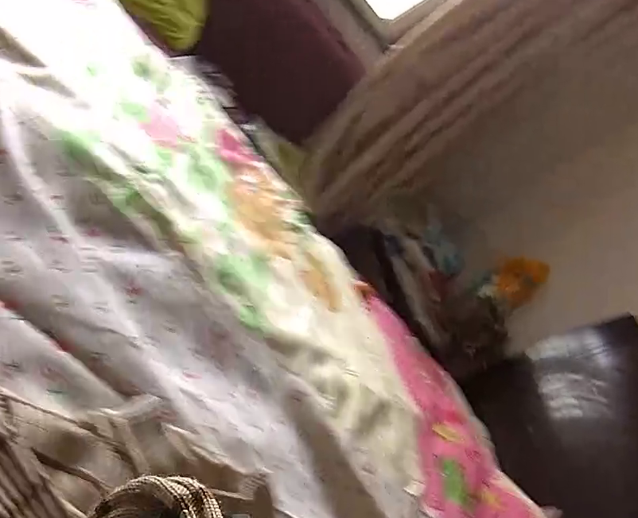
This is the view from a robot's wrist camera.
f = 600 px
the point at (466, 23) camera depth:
195.8 cm
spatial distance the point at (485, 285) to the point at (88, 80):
161.4 cm
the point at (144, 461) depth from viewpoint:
31.9 cm
